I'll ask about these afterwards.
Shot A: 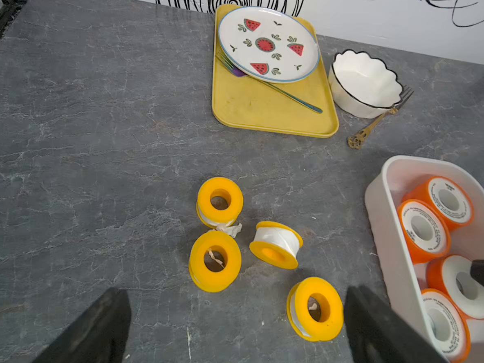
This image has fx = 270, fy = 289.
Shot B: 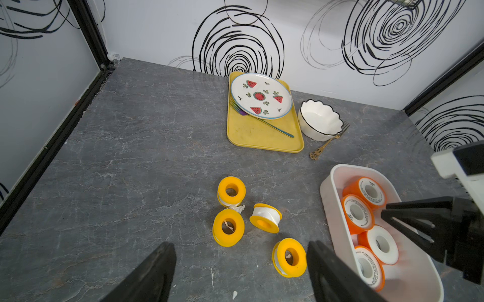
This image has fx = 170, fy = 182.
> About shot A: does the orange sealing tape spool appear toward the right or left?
right
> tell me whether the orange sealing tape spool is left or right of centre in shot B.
right
